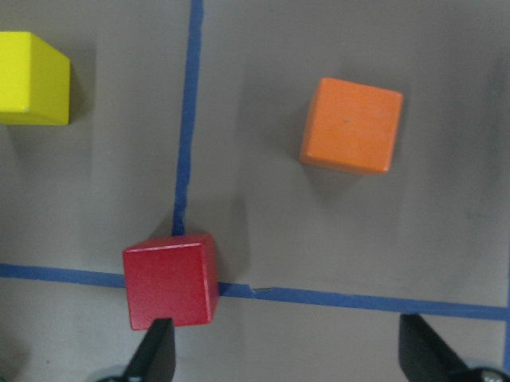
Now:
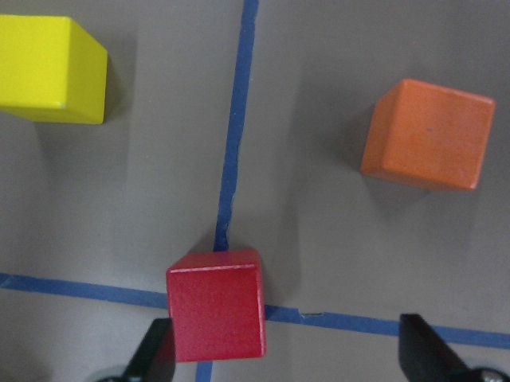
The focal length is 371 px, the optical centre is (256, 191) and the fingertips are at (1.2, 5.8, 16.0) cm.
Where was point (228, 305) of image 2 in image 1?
[177, 279]
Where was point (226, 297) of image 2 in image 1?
[175, 272]
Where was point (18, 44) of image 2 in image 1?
out of view
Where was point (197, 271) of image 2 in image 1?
[149, 251]
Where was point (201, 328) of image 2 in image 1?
[154, 300]
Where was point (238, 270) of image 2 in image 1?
[185, 249]
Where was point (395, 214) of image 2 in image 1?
[332, 197]
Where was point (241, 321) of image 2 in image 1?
[190, 292]
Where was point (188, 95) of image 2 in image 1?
[144, 97]
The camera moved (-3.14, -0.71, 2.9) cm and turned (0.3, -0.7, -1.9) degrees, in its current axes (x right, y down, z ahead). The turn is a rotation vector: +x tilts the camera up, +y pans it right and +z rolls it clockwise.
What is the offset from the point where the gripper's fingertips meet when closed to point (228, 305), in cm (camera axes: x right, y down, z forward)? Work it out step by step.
In image 1: (177, 279)
Lens distortion: small
Without the rotation = (177, 279) rotated by (-0.3, 0.7, 1.9) degrees = (179, 278)
Shift in x = 179 - 228 = -49 px
Pixels from centre = 179 - 256 = -77 px
Depth = (focal length * move right - pixels from centre * move ahead) / shift = (371 * (-3.14) - (-77) * 2.9) / (-49) = (-1164.94 - (-223.3)) / (-49) = -941.64 / (-49) = 19.2 cm
Right of the camera = (x - centre x) * depth / focal length = (228 - 256) * 19.2 / 371 = -1.4 cm
Down from the camera = (y - centre y) * depth / focal length = (305 - 191) * 19.2 / 371 = 5.9 cm
From the fingertips = (right, down, depth) - fingertips = (-1.4, 5.9, 19.2) - (1.2, 5.8, 16.0) = (-2.6, 0.1, 3.2) cm
Is that point where the fingertips would close? no
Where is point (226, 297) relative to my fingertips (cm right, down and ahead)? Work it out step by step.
In image 1: (175, 272)
Lens distortion: small
Without the rotation = (175, 272) rotated by (-0.3, 0.7, 1.9) degrees = (177, 271)
Shift in x = 177 - 226 = -49 px
Pixels from centre = 177 - 256 = -79 px
Depth = (focal length * move right - pixels from centre * move ahead) / shift = (371 * (-3.14) - (-79) * 2.9) / (-49) = (-1164.94 - (-229.1)) / (-49) = -935.84 / (-49) = 19.1 cm
Right of the camera = (x - centre x) * depth / focal length = (226 - 256) * 19.1 / 371 = -1.5 cm
Down from the camera = (y - centre y) * depth / focal length = (297 - 191) * 19.1 / 371 = 5.5 cm
From the fingertips = (right, down, depth) - fingertips = (-1.5, 5.5, 19.1) - (1.2, 5.8, 16.0) = (-2.7, -0.3, 3.1) cm
Is that point where the fingertips would close? no
